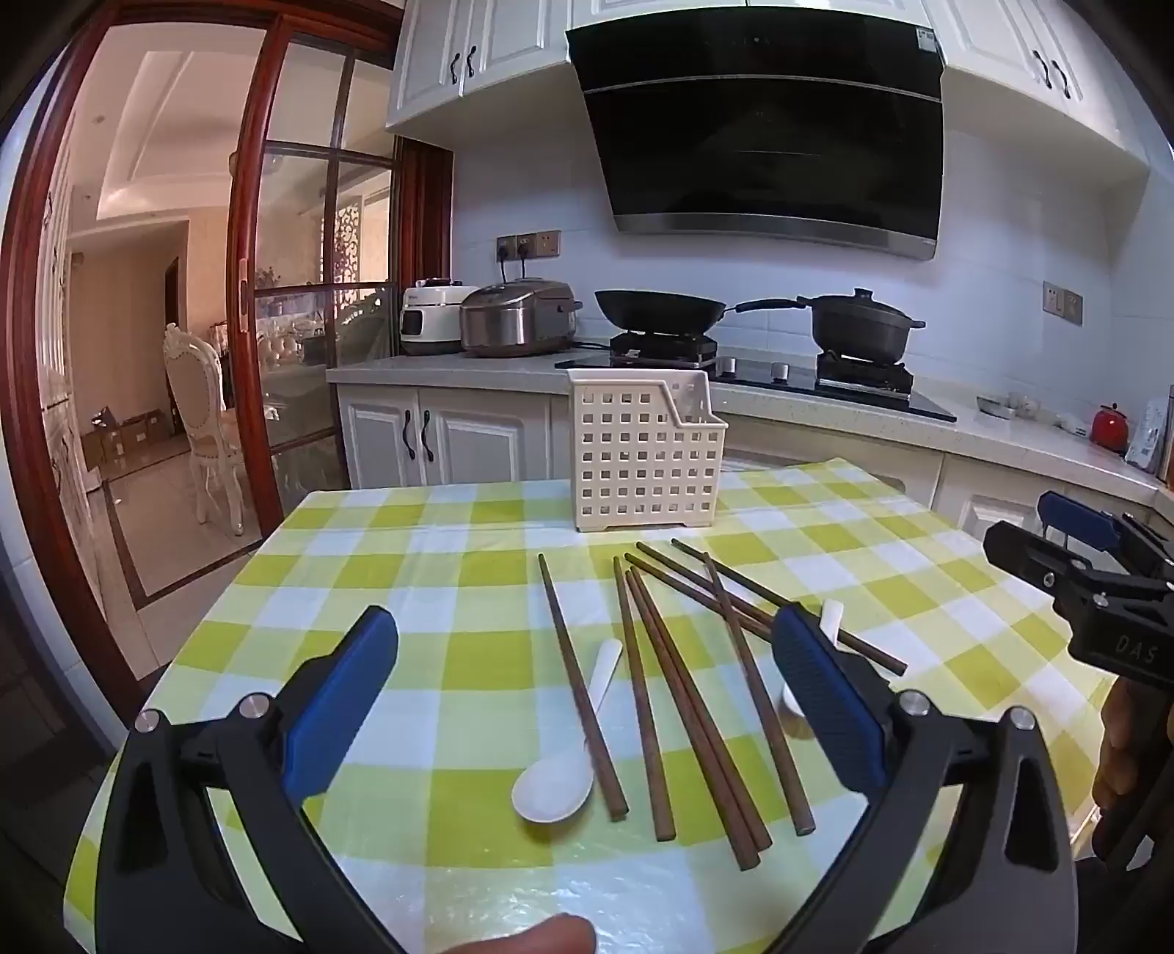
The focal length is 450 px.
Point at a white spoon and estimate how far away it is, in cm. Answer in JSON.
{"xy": [552, 789], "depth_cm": 16.6}
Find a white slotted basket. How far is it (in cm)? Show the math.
Location: (646, 432)
Opposite edges: (571, 449), (722, 445)
Size in the image = √((722 - 571)² + (449 - 445)²) = 151 px
Physical size ≈ 14.3 cm
Depth = focal length · physical size / size in the image = 450 · 14.3 / 151 = 42.6 cm
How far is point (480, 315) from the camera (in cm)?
110.5
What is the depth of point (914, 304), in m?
0.93
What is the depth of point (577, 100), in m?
0.99
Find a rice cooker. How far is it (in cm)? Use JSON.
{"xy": [430, 319], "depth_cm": 127.2}
